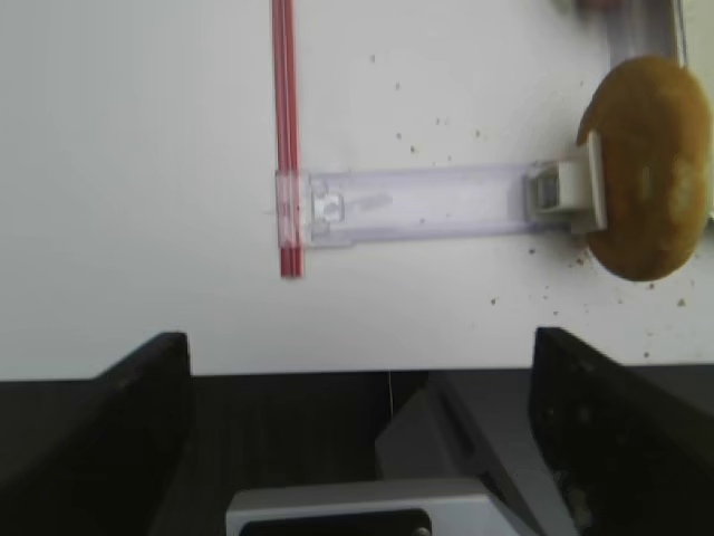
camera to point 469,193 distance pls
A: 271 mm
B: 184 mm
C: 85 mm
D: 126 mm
A
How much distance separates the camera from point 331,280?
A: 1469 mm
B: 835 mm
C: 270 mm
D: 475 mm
C
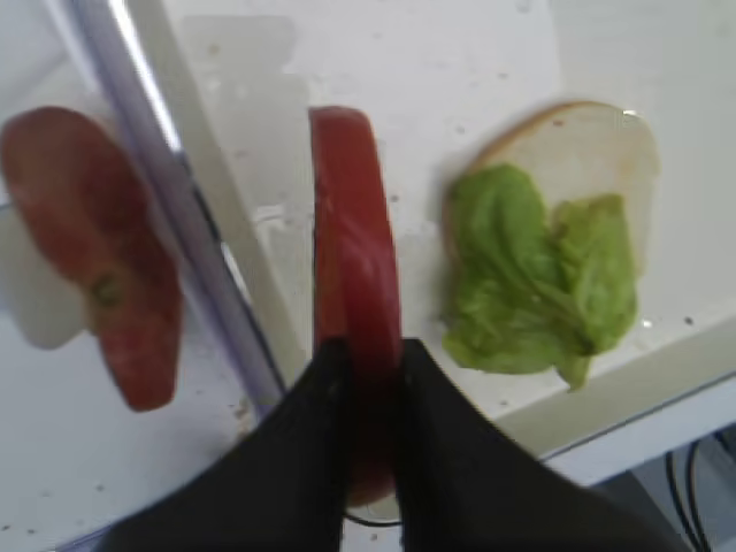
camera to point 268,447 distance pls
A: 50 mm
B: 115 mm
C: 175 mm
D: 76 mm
D
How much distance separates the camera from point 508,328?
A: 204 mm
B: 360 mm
A
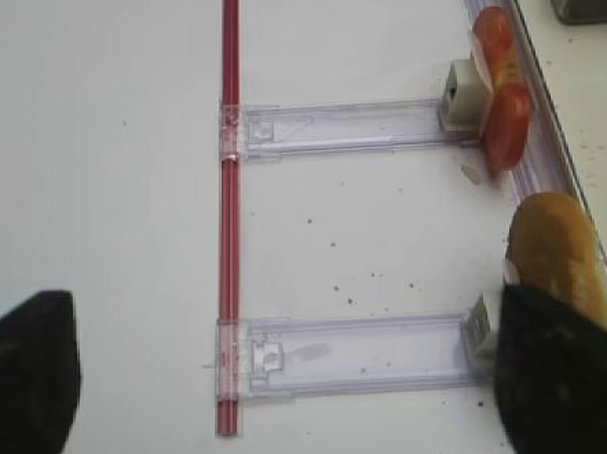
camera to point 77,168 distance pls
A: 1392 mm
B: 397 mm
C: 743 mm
B
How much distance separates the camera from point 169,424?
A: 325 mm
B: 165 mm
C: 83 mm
A
